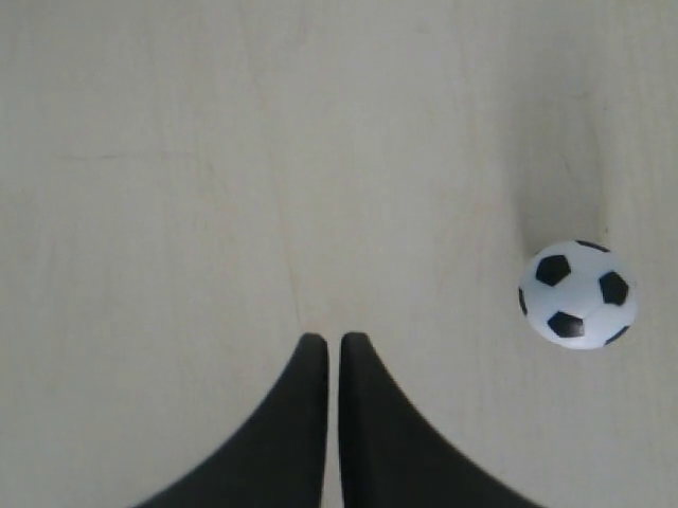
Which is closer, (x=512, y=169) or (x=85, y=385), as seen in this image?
(x=512, y=169)

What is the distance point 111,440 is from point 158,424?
0.03 metres

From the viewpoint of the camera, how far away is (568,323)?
15.9cm

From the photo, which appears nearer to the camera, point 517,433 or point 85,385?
point 517,433

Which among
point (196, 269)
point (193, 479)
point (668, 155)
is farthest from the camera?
point (196, 269)

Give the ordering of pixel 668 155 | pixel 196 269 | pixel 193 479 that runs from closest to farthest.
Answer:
pixel 193 479 → pixel 668 155 → pixel 196 269

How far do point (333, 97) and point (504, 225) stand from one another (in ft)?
0.28

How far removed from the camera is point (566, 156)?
0.628 ft

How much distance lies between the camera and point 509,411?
7.76 inches

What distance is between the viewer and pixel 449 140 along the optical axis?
200 mm

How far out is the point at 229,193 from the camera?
0.22 m

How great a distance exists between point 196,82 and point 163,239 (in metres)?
0.07

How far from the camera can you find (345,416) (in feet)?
0.27

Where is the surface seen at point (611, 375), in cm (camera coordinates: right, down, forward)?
(9.8, 5.2, 18.9)

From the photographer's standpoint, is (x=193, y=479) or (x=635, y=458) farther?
(x=635, y=458)

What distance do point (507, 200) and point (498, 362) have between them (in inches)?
2.40

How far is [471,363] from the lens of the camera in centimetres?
20.0

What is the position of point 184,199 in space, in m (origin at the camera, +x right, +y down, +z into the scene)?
(-0.066, -0.014, 0.225)

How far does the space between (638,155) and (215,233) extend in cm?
16.5

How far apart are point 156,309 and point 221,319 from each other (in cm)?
3.1

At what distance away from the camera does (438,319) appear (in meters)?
0.20

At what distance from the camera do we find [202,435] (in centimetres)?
22.6

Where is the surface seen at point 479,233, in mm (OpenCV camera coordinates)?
(54, 1, 198)
